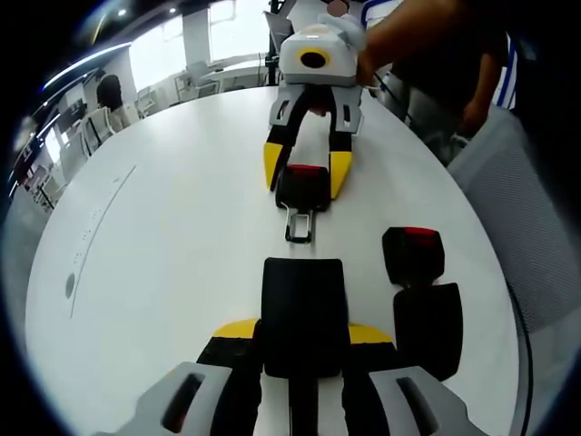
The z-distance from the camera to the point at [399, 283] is 0.13 meters.
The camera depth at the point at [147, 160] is 0.25 meters.
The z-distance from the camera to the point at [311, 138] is 0.26 meters.
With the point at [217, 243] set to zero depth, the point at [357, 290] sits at -0.02 meters.
